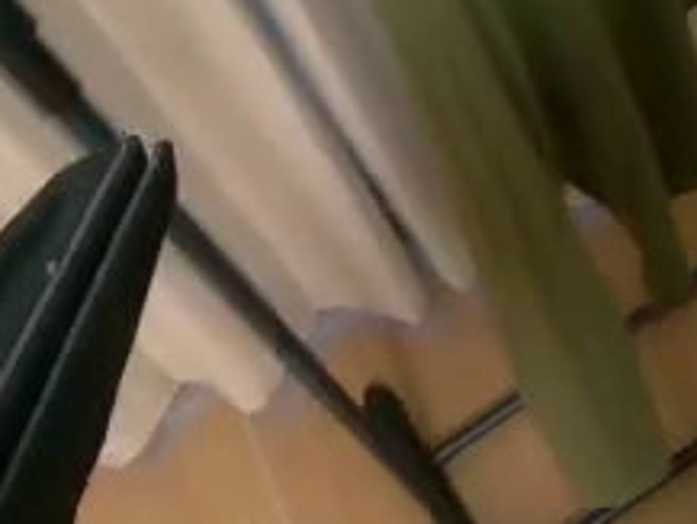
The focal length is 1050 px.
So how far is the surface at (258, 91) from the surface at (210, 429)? 52.7 centimetres
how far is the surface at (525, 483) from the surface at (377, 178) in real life 37.2 centimetres
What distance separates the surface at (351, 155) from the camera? 106.1 centimetres
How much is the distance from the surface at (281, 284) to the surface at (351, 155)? 20.9 centimetres
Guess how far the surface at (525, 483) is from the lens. 114.4 centimetres
